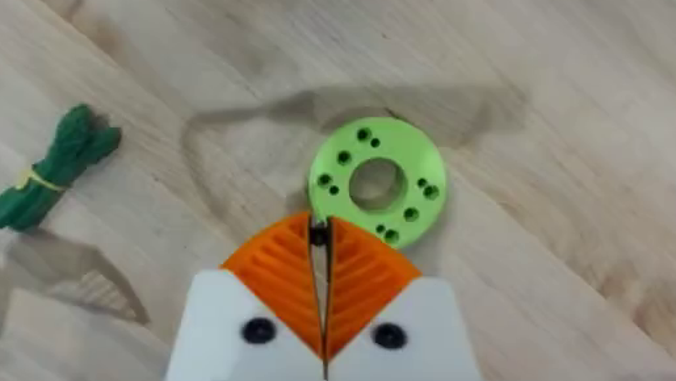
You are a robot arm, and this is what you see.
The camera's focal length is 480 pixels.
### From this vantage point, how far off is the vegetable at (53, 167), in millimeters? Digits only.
294

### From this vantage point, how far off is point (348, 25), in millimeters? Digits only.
313

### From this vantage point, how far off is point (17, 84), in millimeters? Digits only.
305

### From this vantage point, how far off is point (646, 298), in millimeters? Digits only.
356

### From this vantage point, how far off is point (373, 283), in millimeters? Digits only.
163

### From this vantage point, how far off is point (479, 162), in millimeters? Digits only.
333

